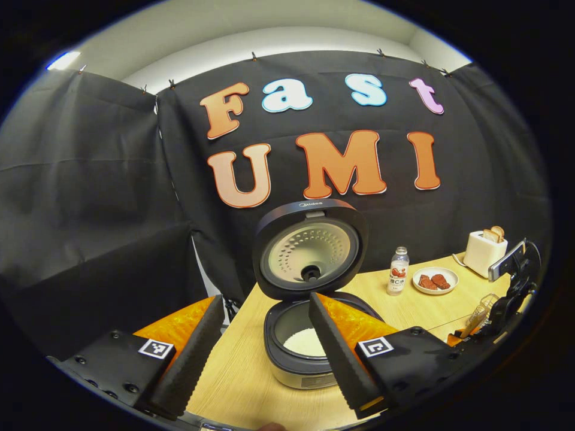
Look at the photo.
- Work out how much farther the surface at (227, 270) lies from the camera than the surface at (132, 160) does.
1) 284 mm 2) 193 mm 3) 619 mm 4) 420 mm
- 4
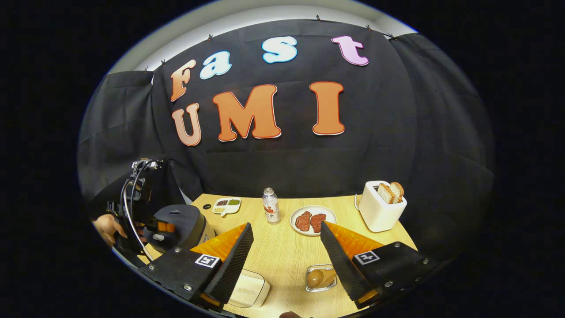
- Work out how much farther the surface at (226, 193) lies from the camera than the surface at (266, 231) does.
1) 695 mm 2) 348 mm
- 2
